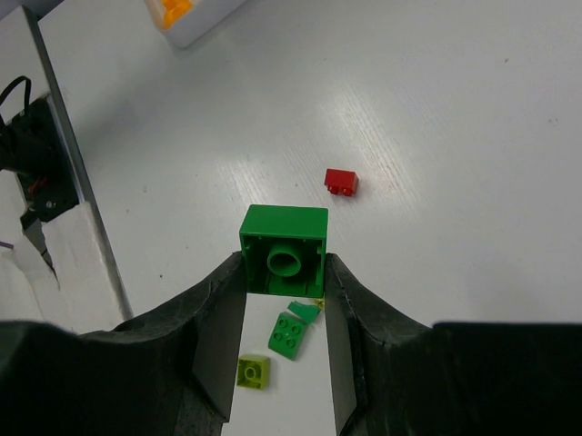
Between the spot at (157, 280) and the spot at (55, 86), the one more in the foreground is the spot at (157, 280).
The range from the camera to the spot at (526, 312) is 14 in.
Relative to the camera, the spot at (236, 59) sits at a depth of 19 in.
The camera depth at the spot at (192, 132) is 19 in.
Seen from the camera, the spot at (89, 281) lies at a depth of 20 in.
In camera coordinates, the spot at (138, 302) has a depth of 19 in.
